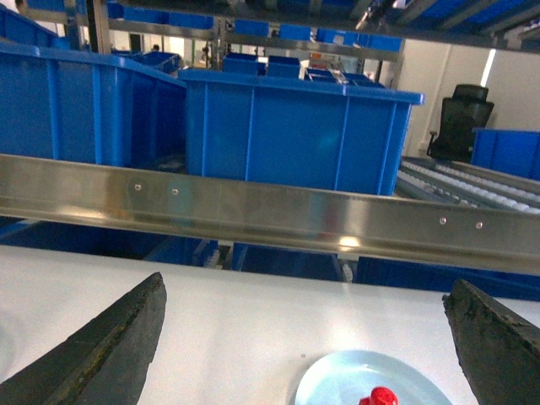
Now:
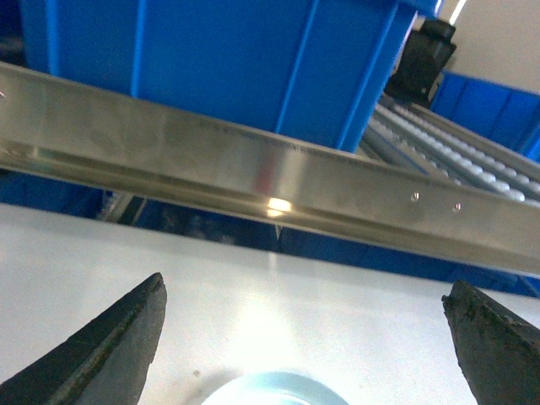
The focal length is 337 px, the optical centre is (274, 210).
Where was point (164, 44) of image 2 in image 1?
[263, 149]
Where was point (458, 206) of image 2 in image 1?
[480, 224]
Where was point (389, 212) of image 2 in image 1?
[426, 235]
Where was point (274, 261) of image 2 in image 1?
[347, 288]
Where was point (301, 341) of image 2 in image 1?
[376, 338]
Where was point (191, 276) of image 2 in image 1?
[288, 299]
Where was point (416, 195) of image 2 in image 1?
[443, 219]
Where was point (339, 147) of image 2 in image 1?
[378, 193]
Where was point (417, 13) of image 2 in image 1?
[411, 105]
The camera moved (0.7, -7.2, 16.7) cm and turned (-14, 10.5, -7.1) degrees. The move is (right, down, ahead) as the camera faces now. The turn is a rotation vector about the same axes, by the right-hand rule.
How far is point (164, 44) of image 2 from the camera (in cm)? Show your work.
In image 1: (263, 149)
Lens distortion: small
Without the rotation = (263, 149) rotated by (14, -10.5, 7.1) degrees = (210, 51)
Parallax in x = 210 - 164 = 46 px
Pixels from centre = 210 - 274 = -64 px
Depth = (focal length × move right - pixels from centre × move ahead) / parallax = (337 × 0.7 - (-64) × 16.7) / 46 = (235.9 - (-1068.8)) / 46 = 1304.7 / 46 = 28.4 cm
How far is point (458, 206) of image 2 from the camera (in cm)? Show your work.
In image 1: (480, 224)
Lens distortion: small
Without the rotation = (480, 224) rotated by (14, -10.5, 7.1) degrees = (406, 163)
Parallax in x = 406 - 458 = -52 px
Pixels from centre = 406 - 274 = 132 px
Depth = (focal length × move right - pixels from centre × move ahead) / parallax = (337 × 0.7 - 132 × 16.7) / (-52) = (235.9 - 2204.4) / (-52) = -1968.5 / (-52) = 37.9 cm
